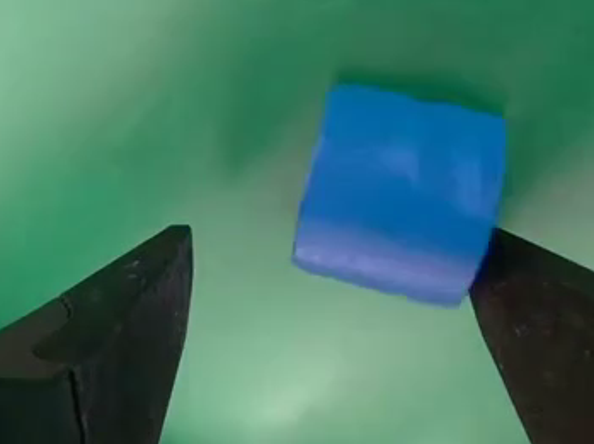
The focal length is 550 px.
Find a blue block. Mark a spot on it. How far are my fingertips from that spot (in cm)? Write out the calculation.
Where the fingertips would meet: at (326, 255), depth ~ 11.0 cm
Blue block: at (397, 220), depth ~ 8.2 cm
Forward = object depth - fingertip depth = 8.2 - 11.0 = -2.8 cm
Right of the fingertips ~ 0.8 cm
Down from the fingertips ~ -1.0 cm
Distance = sqrt(forward**2 + right**2 + down**2) = sqrt((-2.8)**2 + 0.8**2 + (-1.0)**2) = 3.1 cm
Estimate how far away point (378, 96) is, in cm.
8.8
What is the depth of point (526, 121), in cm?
8.6
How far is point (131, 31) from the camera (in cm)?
9.4
